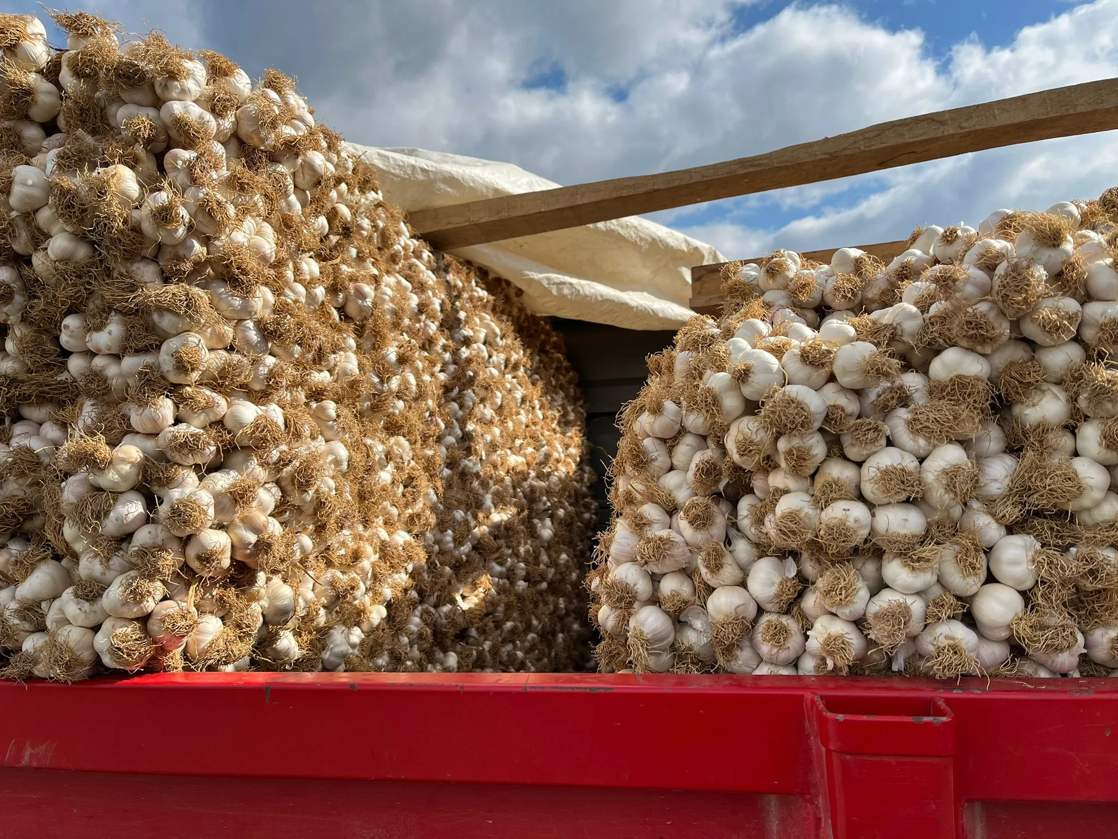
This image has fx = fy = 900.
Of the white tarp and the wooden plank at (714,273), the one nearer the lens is the wooden plank.
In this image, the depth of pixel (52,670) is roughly 1.36 meters.
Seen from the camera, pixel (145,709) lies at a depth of 1.32 meters.
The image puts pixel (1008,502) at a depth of 1.27 meters.
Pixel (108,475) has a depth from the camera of 1.39 meters.
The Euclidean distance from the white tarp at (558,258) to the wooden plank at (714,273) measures 0.67 meters.
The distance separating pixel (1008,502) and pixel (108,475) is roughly 1.34 meters.
